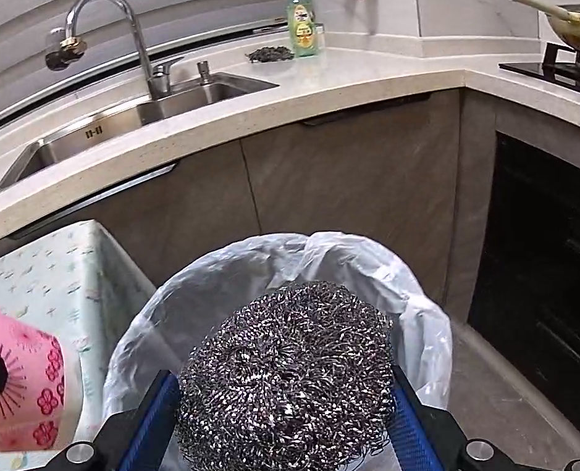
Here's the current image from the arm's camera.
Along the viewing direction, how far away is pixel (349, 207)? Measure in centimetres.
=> About 75.9 cm from the camera.
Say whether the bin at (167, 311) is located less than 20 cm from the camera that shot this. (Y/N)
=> N.
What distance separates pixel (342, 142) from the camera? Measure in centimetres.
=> It's 68.3 cm away.
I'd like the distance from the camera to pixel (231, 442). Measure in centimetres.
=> It's about 8.9 cm away.
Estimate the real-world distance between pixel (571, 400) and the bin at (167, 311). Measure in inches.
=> Roughly 37.2 in in a straight line.
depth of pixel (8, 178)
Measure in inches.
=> Around 24.2 in.
